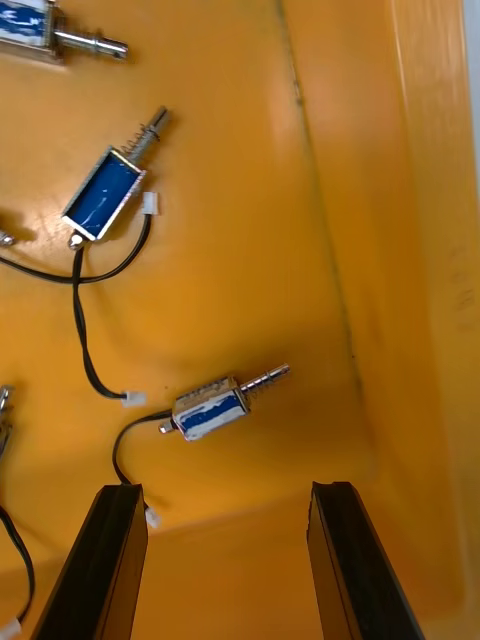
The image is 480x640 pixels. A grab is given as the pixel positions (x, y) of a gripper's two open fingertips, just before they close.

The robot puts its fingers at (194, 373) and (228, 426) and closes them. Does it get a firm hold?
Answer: Yes

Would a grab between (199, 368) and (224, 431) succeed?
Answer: Yes

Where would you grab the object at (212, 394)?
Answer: [[191, 366], [230, 433]]

